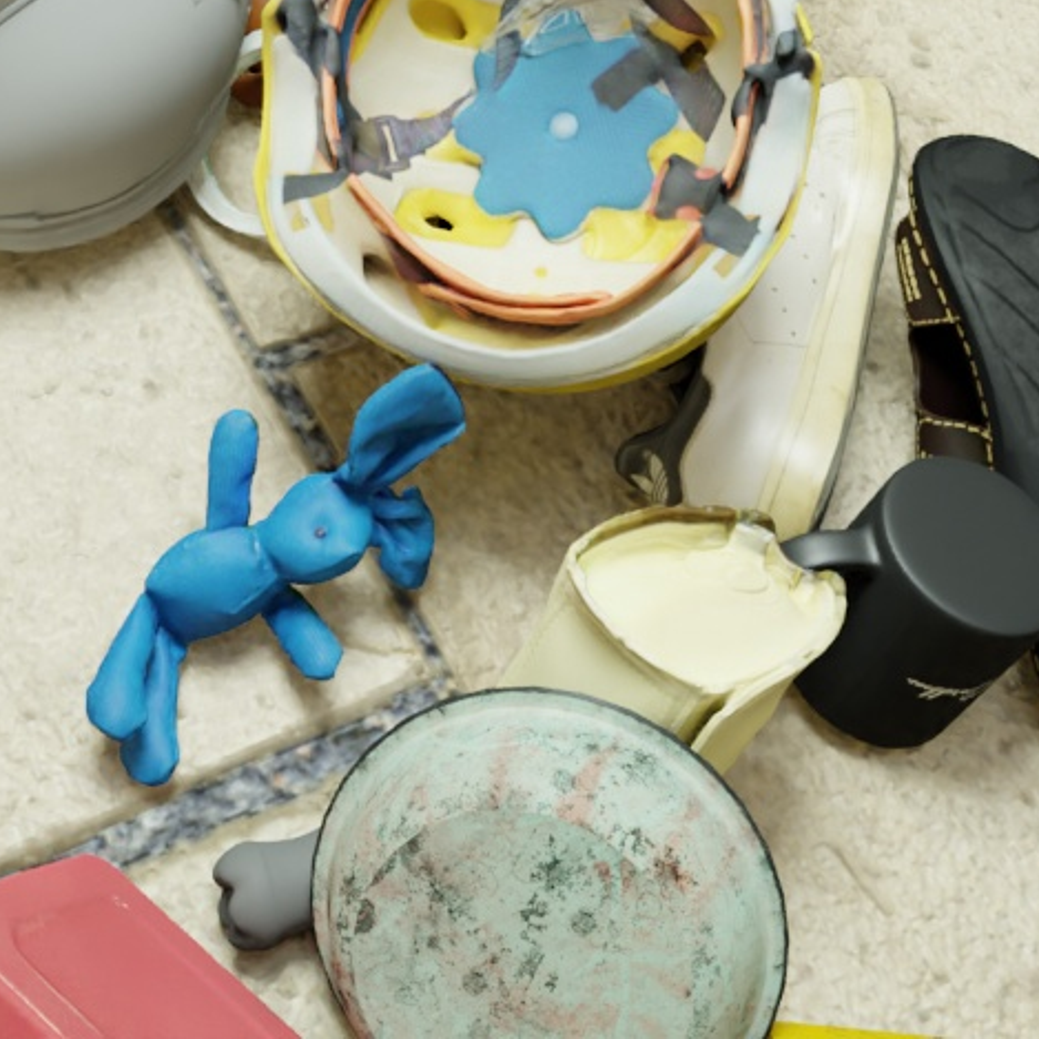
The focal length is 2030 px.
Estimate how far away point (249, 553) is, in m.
0.717
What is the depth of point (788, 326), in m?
0.827
